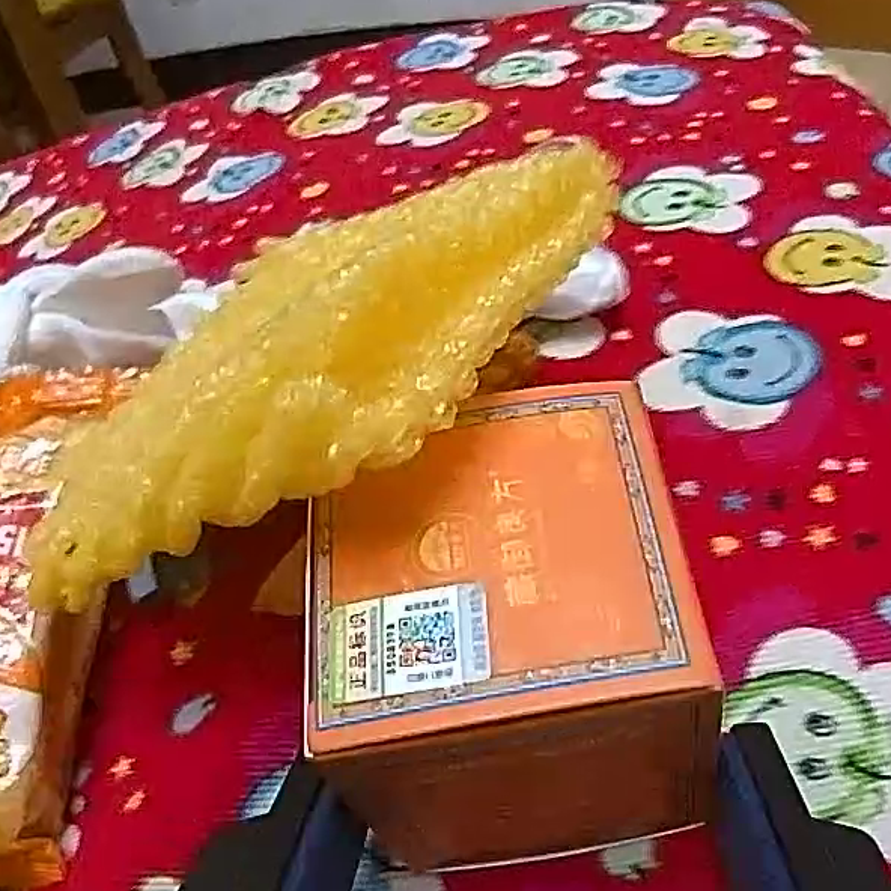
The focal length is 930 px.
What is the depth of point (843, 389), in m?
0.18
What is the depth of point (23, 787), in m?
0.13
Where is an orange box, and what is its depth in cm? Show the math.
Pixel: (515, 681)
Endpoints: (308, 657), (694, 597)
Size in pixels = √((694 − 308)² + (657 − 597)²) = 391 px
True size ≈ 4.2 cm
Depth = focal length × true size / size in pixels = 930 × 4.2 / 391 = 10.0 cm
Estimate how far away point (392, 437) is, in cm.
9.8
